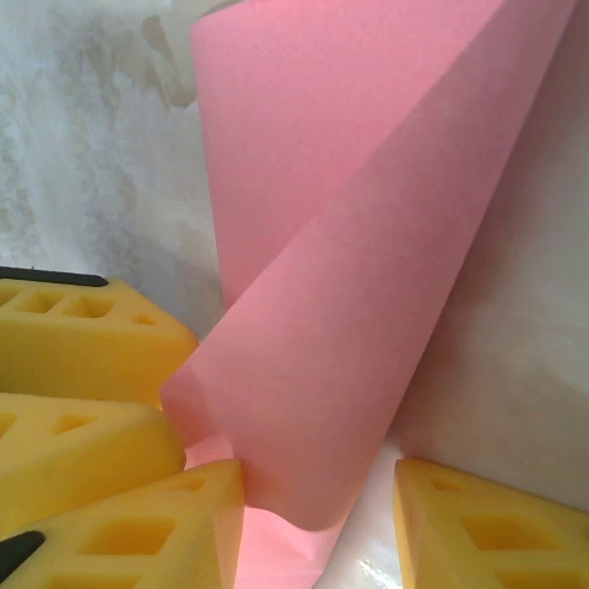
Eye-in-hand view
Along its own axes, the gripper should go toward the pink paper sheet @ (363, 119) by 0.7 centimeters to the right and 6.5 centimeters up.
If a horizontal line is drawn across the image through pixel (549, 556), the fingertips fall above it.
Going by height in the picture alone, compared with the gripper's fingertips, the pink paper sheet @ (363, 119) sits higher.
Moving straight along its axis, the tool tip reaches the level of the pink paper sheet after 0.9 centimeters.
